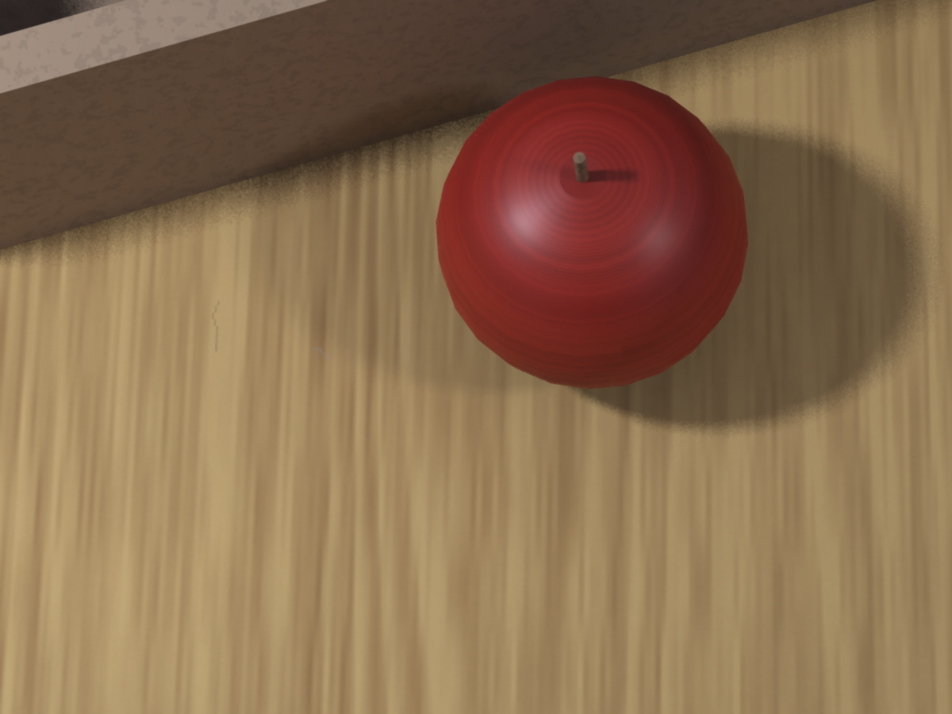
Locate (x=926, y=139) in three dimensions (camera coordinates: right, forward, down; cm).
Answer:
(10.0, 81.5, -4.8)

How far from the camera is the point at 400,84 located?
2.632 feet

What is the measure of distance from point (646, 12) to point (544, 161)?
6.2 cm

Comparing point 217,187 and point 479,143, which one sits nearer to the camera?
point 479,143

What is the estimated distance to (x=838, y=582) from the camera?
782 millimetres

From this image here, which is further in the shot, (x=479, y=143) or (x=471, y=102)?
(x=471, y=102)

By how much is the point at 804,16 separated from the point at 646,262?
10.1 centimetres

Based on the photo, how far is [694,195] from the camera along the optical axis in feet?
2.484

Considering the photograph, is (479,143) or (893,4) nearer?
(479,143)

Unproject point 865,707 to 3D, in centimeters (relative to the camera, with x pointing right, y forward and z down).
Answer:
(8.2, 77.2, 7.4)

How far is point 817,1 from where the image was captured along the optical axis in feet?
2.688

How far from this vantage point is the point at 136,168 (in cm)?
80.6

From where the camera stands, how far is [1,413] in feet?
2.667

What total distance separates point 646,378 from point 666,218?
0.193 feet

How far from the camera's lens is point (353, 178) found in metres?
0.824

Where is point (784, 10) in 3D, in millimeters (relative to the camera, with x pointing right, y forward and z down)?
(69, 819, -77)

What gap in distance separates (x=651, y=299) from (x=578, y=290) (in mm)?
15

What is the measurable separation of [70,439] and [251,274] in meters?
0.055

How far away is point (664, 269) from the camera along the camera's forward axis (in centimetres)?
75.3

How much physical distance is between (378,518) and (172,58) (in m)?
0.111

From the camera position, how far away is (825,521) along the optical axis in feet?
2.581
